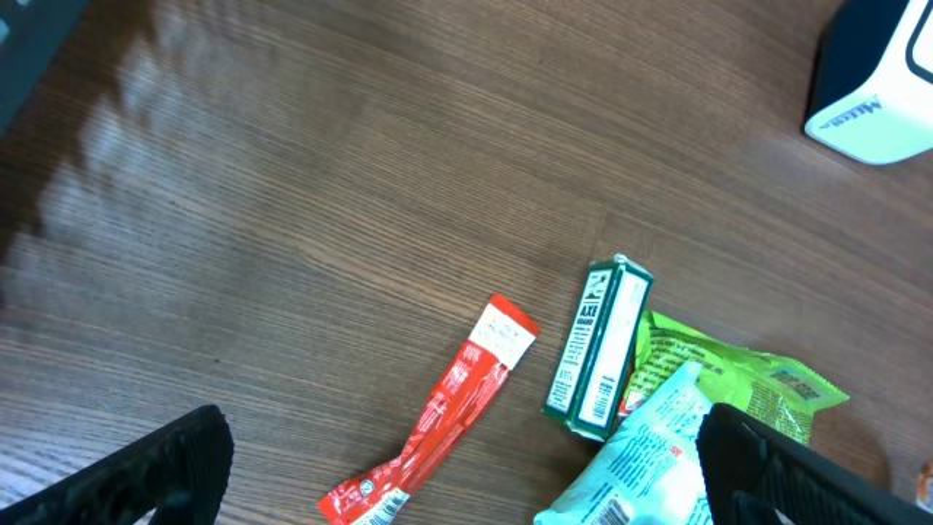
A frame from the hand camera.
The green box at (598, 358), as compared with the red sachet, is found further to the right in the image.
For the red sachet versus the green box at (598, 358) in the camera frame, the vertical direction is down.
